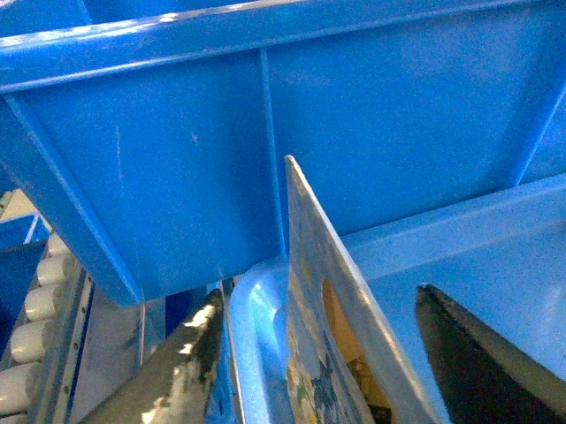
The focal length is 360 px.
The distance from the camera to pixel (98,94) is 14.5 cm.
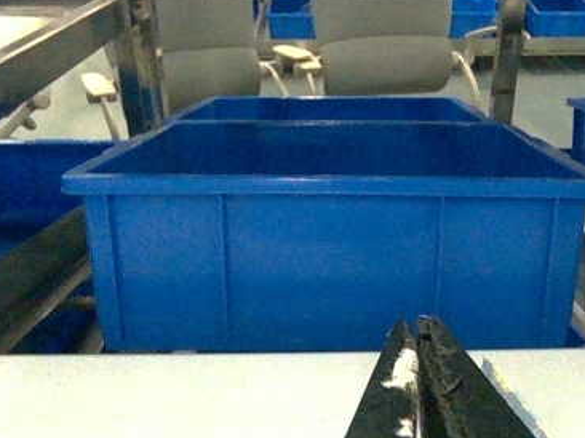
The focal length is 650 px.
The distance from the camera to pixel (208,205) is 56.2 cm.
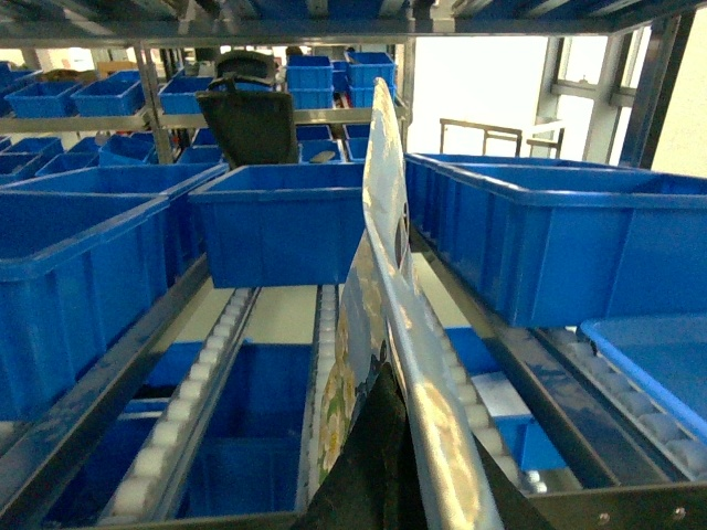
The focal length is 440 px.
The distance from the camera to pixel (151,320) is 58.8 cm.
